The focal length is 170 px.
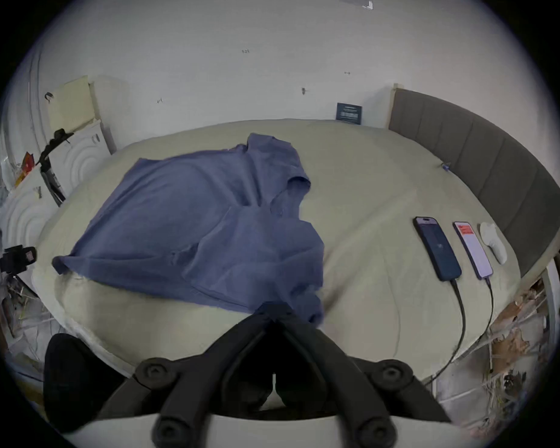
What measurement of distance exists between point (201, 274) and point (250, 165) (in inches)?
11.16

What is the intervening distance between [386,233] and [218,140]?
67.3 cm

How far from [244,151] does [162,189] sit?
249 mm

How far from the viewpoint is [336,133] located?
0.672 metres

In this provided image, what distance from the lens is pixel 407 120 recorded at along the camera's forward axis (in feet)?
2.166

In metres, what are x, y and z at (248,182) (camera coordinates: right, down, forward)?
(-0.065, -0.087, 0.347)

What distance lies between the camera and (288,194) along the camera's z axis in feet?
1.093

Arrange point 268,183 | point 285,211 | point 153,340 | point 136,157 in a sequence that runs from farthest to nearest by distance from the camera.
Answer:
point 136,157 → point 268,183 → point 285,211 → point 153,340

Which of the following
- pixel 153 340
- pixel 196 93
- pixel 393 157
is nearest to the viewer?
pixel 153 340

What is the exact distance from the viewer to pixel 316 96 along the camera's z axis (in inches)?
34.09

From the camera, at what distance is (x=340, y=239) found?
0.265 m

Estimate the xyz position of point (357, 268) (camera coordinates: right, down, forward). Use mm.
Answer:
(113, 64, 229)

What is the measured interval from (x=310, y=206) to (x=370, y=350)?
0.255 meters

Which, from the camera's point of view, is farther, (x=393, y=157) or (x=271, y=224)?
(x=393, y=157)

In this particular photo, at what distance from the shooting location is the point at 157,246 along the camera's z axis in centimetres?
24.3

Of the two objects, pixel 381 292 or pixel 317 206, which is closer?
pixel 381 292

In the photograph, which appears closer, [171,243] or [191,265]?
[191,265]

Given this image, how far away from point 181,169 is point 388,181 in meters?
0.557

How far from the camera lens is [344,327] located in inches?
6.87

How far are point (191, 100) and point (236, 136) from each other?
0.618 meters

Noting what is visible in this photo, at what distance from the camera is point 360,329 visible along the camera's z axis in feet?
0.559

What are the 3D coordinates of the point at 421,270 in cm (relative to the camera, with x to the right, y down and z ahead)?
(23.9, 7.7, 22.0)

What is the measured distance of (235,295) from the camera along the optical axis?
0.616 feet
